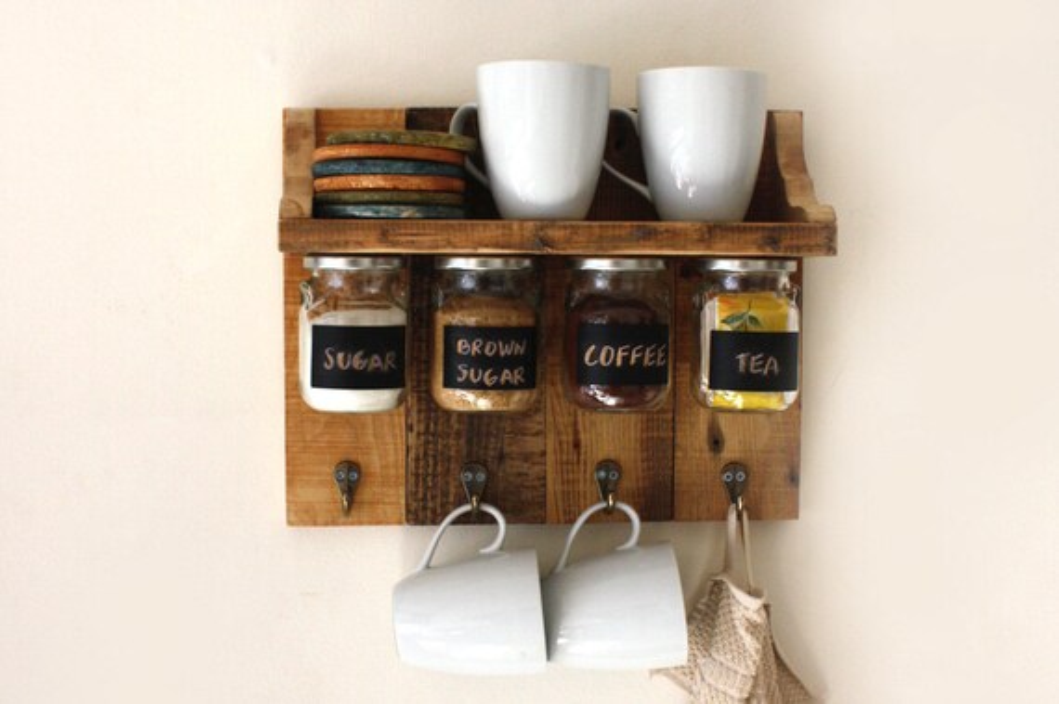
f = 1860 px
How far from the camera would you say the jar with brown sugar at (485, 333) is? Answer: 1290 millimetres
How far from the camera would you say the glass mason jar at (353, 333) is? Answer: 1284 millimetres
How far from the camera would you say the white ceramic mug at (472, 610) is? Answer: 1313 millimetres
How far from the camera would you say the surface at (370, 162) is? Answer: 1258 millimetres
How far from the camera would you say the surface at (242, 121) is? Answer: 1386 millimetres
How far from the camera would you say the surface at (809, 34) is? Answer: 1410 millimetres
